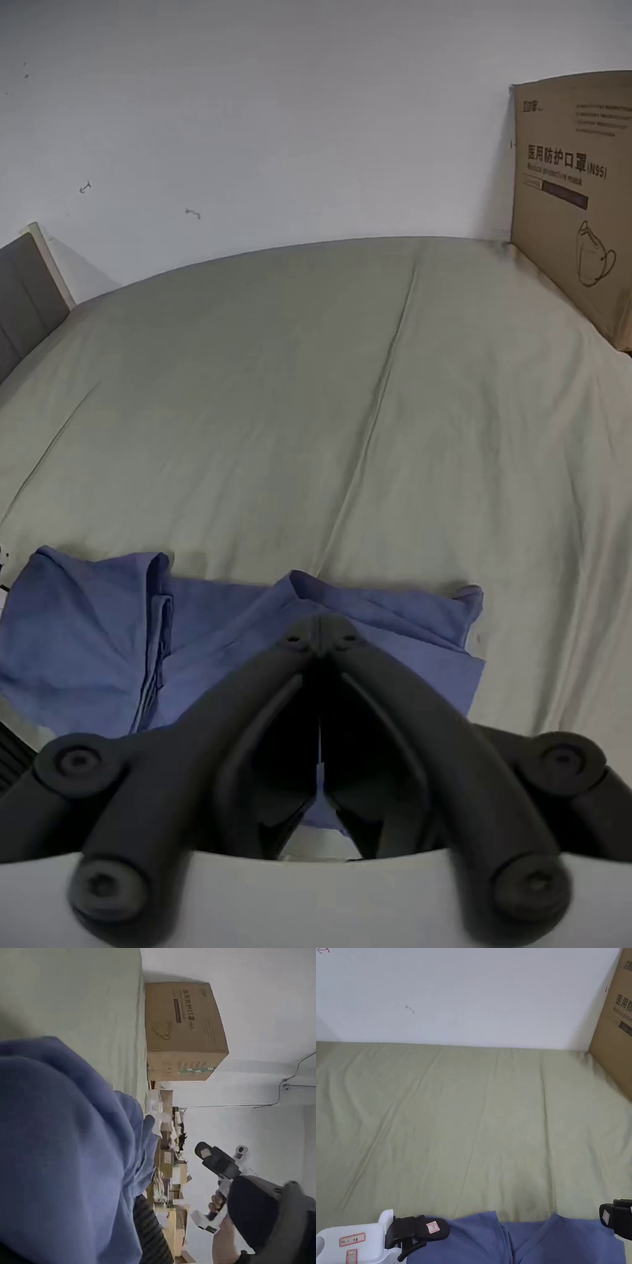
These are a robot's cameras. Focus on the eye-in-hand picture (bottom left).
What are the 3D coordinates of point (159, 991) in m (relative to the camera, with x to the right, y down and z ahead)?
(0.029, -0.792, 0.933)

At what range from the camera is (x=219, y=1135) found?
335.9 centimetres

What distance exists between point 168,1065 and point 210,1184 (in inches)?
125.52

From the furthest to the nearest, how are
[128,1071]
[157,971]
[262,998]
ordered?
[262,998] > [157,971] > [128,1071]

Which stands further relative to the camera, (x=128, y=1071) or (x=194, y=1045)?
(x=194, y=1045)

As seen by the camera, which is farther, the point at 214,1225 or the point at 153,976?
the point at 153,976

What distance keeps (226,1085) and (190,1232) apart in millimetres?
3471

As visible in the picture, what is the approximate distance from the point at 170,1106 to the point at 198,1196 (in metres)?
2.503

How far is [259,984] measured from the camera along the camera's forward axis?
0.847 meters

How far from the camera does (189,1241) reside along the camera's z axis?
2.971m

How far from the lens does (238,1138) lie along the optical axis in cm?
334.0

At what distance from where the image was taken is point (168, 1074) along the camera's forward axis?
120.9cm

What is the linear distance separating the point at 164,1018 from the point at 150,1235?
3.439 feet

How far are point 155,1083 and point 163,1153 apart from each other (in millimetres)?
791

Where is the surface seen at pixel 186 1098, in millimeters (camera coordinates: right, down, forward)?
(591, -151, 3244)

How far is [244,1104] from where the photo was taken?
325.1 centimetres

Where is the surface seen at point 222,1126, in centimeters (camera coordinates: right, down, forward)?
(142.6, 45.7, 338.1)

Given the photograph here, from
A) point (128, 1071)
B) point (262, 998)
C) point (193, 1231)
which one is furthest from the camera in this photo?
point (193, 1231)

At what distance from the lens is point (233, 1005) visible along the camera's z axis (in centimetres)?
115.0

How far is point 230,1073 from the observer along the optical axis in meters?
2.548

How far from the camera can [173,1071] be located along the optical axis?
1143 mm

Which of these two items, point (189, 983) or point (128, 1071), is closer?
point (128, 1071)

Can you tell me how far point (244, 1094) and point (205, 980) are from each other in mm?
2874
